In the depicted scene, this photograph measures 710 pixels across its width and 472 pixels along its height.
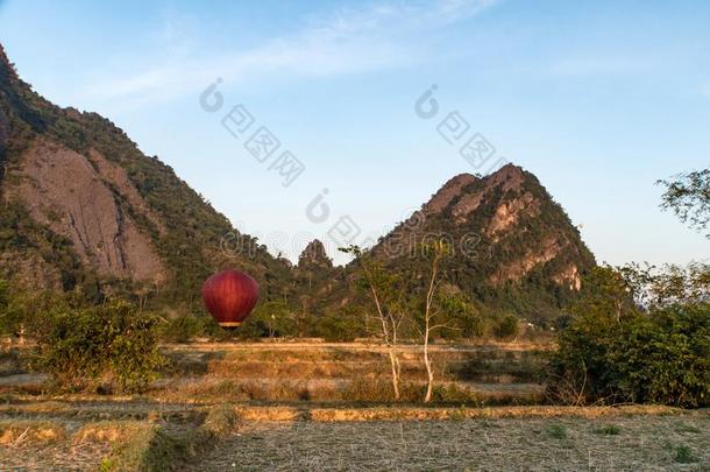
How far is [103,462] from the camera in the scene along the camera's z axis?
723 cm

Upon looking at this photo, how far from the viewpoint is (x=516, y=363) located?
32656mm

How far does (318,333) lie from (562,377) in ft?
122

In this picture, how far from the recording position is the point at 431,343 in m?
46.5

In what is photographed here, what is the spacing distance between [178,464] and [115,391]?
1290 centimetres

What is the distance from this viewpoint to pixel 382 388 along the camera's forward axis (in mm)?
19891

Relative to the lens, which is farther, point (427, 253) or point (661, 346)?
point (427, 253)

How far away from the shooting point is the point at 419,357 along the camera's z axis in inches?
1347

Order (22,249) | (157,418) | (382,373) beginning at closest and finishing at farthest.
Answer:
(157,418) → (382,373) → (22,249)

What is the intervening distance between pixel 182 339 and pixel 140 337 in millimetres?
30076

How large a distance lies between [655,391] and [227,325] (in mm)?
12987

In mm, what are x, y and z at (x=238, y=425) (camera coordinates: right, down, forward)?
(-2471, 4008, 12438)

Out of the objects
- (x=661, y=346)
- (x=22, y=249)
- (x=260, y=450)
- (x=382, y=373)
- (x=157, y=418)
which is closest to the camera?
(x=260, y=450)

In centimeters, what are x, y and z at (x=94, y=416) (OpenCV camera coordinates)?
(-596, 413, 1348)

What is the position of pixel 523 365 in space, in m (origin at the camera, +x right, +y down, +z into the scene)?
(9.08, 6.97, 31.78)

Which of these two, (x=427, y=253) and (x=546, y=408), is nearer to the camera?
(x=546, y=408)

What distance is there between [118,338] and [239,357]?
13958 mm

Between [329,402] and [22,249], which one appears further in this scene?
[22,249]

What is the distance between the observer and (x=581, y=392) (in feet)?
57.7

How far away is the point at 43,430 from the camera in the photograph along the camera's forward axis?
1054 cm

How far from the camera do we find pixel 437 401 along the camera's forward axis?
19219mm

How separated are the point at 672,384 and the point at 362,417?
8618 millimetres

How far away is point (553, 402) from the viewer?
1919 cm
